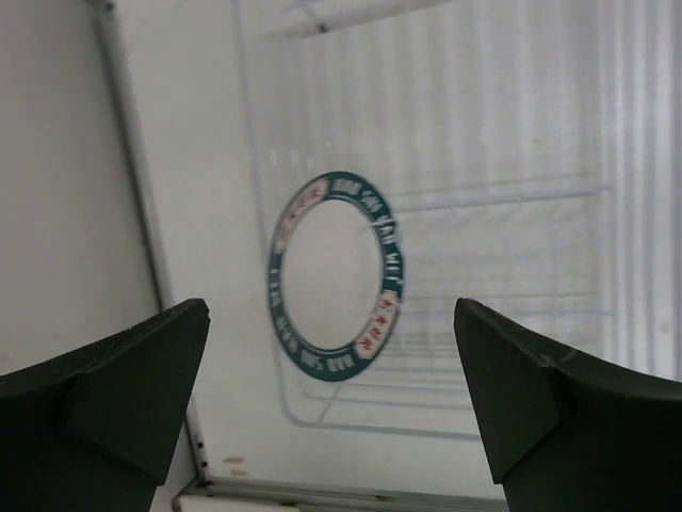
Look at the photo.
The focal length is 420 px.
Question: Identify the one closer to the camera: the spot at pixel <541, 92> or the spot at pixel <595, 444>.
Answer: spot at pixel <595, 444>

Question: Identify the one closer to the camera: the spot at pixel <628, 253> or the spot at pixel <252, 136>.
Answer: spot at pixel <628, 253>

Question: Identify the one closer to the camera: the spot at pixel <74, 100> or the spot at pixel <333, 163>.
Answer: spot at pixel <333, 163>

